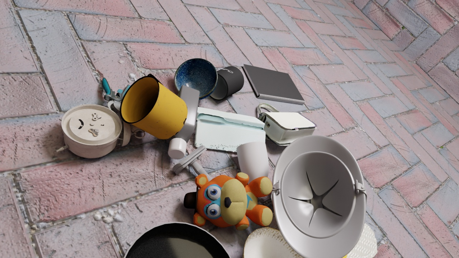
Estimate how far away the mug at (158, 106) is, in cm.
66.2
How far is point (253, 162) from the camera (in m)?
0.756
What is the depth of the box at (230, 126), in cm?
83.9
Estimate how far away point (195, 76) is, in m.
0.842
